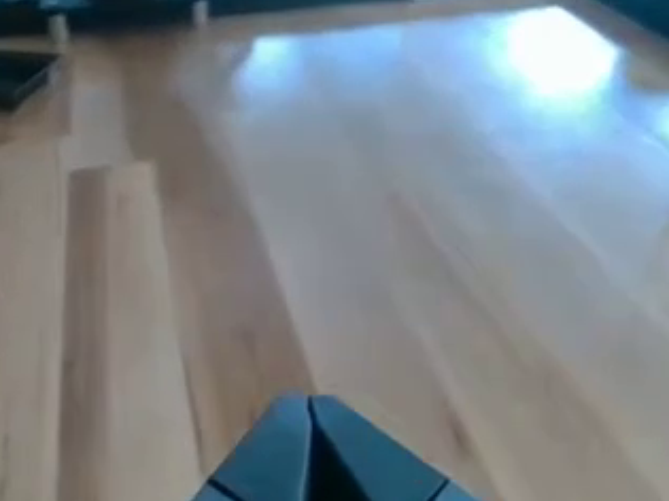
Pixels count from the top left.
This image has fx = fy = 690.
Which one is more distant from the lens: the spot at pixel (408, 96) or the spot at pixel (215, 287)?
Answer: The spot at pixel (408, 96).
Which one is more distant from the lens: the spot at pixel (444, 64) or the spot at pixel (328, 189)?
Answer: The spot at pixel (444, 64).
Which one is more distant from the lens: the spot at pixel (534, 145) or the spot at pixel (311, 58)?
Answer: The spot at pixel (311, 58).
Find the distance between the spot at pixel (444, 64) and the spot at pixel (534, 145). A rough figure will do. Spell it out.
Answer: Eleven centimetres.
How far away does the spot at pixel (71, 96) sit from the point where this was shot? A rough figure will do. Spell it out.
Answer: Forty-three centimetres.
